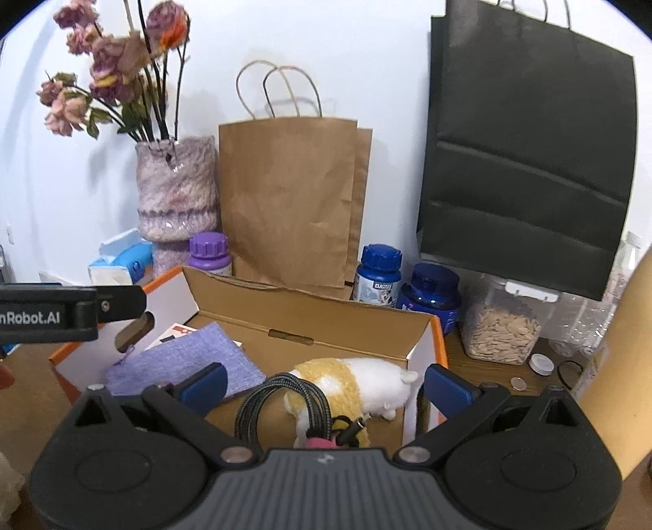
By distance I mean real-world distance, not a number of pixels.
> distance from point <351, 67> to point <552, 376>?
Roughly 515 millimeters
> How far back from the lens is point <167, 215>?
Roughly 368 millimeters
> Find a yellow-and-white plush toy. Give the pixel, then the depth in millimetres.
<359, 387>, 245 millimeters
